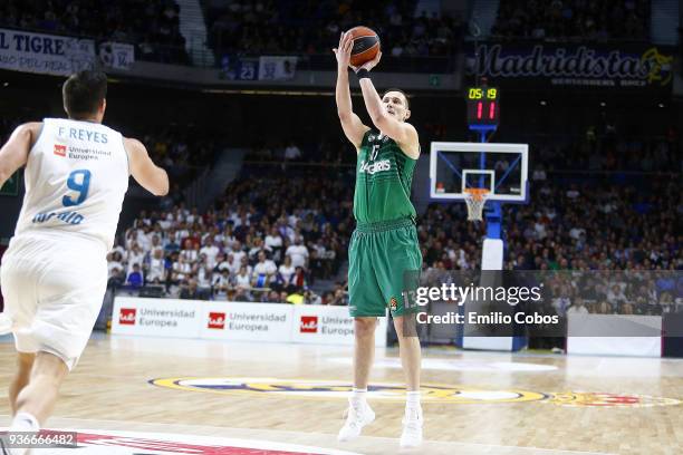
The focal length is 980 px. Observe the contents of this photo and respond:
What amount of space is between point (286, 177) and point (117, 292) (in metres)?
8.34

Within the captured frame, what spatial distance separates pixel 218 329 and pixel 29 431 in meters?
16.1

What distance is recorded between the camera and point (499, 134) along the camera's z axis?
100 ft

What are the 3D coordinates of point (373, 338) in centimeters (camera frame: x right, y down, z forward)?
(21, 73, 646)

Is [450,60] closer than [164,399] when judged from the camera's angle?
No

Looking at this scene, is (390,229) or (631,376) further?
(631,376)

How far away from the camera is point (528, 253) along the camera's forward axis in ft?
71.9

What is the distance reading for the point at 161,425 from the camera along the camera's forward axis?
6520 millimetres

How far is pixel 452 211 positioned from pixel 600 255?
14.0ft

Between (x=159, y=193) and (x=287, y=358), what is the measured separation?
34.4 feet

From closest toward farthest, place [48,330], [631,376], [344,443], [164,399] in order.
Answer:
[48,330] → [344,443] → [164,399] → [631,376]

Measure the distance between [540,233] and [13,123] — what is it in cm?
1557

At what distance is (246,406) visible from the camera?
26.5ft

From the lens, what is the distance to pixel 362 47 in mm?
6293

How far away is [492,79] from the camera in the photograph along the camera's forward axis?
27.3 meters

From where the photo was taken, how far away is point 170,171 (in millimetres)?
28625

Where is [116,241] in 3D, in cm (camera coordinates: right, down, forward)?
(-577, 36, 2527)

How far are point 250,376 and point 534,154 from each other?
1958 centimetres

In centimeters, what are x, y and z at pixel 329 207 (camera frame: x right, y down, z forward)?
(-31, -52, 2636)

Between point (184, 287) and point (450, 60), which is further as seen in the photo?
point (450, 60)

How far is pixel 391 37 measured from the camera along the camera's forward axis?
29406mm

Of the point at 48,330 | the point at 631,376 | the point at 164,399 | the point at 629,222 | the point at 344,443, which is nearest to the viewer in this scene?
the point at 48,330

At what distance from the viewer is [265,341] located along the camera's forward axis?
772 inches
